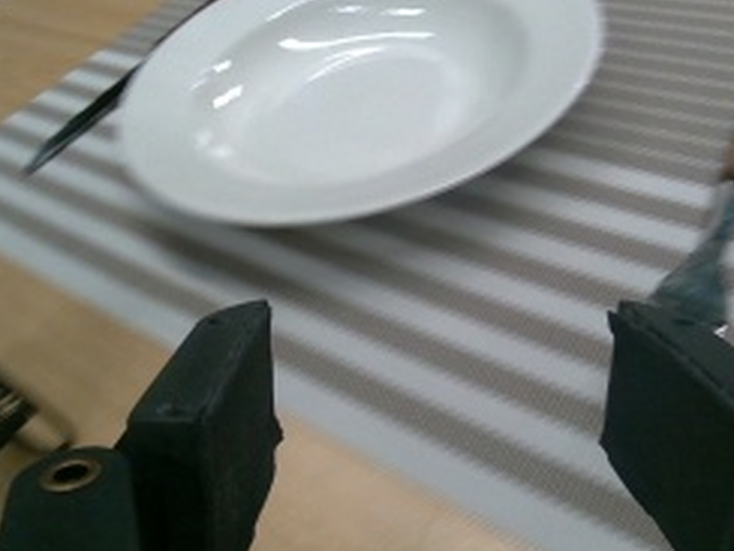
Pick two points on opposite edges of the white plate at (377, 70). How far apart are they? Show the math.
Actual size: about 20.5 cm
Edges: (122, 148), (599, 12)
Size in the image = sqrt((599 - 122)^2 + (148 - 12)^2) = 496 px
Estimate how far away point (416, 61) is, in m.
0.321
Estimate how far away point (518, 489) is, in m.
0.186
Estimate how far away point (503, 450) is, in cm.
19.4
